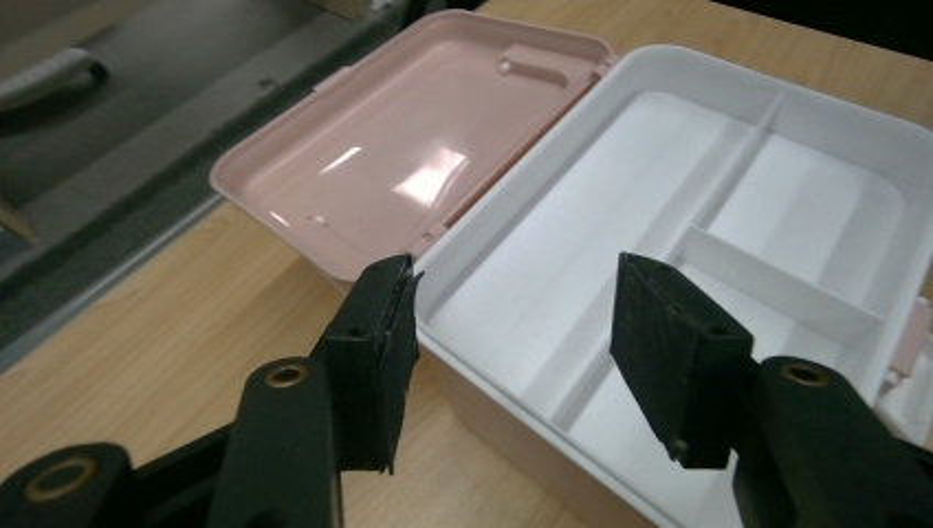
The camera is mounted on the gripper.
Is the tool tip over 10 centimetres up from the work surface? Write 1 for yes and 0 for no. 1
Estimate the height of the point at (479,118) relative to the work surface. The point at (479,118) is 8.6 centimetres above the work surface.
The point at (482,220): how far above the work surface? The point at (482,220) is 12.2 centimetres above the work surface.
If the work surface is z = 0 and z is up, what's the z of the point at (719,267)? The point at (719,267) is 11.0 centimetres above the work surface.
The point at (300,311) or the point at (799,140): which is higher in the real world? The one that's higher is the point at (799,140).
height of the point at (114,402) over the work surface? Measured up from the work surface, the point at (114,402) is at 0.0 centimetres.
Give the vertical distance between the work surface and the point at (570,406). The point at (570,406) is 10.3 centimetres above the work surface.
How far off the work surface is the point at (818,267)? Measured up from the work surface, the point at (818,267) is at 10.4 centimetres.
